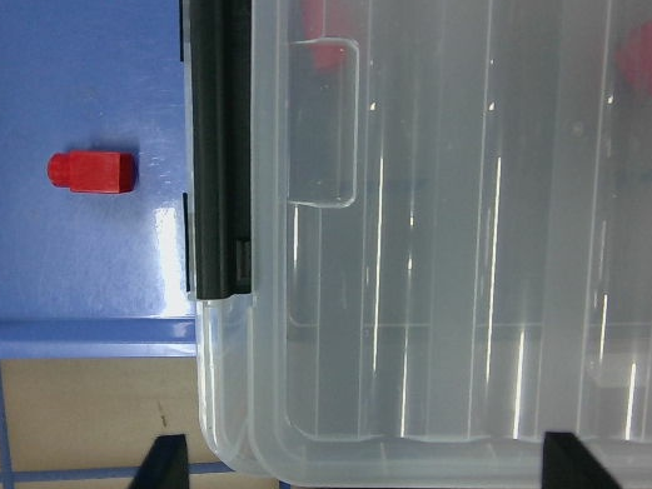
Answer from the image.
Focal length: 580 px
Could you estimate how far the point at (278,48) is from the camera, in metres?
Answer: 0.285 metres
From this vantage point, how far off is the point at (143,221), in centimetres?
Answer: 46.6 centimetres
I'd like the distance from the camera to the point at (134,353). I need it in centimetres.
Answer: 46.1 centimetres
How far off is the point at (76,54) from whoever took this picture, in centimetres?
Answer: 44.2 centimetres
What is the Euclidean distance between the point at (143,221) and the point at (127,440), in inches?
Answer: 7.4 inches
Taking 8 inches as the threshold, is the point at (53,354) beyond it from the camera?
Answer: yes
